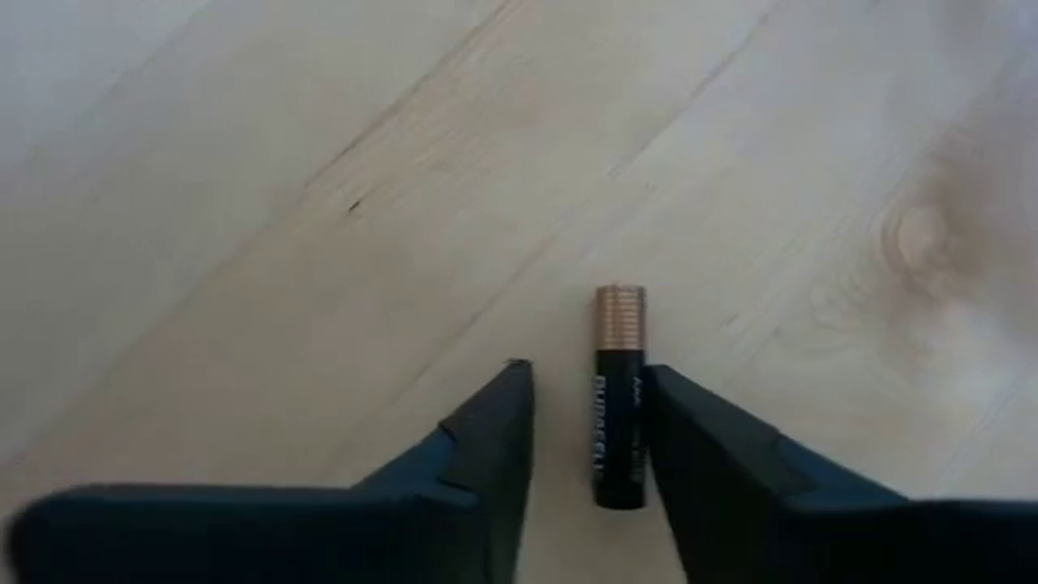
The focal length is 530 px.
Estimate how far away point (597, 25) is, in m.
0.104
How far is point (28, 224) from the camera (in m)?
0.103
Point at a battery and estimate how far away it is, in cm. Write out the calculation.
Position in the image: (618, 398)
Endpoints: (618, 286), (618, 508)
Apparent span = 508 − 286 = 222 px
Physical span ≈ 3.9 cm
Distance from the camera = focal length × physical span ÷ apparent span = 530 × 3.9 ÷ 222 = 9.3 cm
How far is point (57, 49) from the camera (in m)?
0.106
